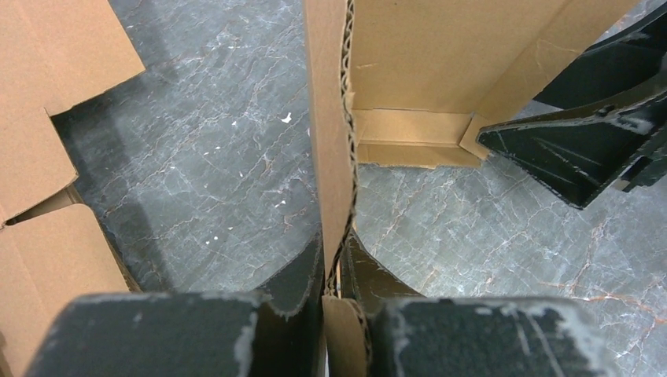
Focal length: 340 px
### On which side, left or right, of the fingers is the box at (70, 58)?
Left

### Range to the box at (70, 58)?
Roughly 9.6 inches

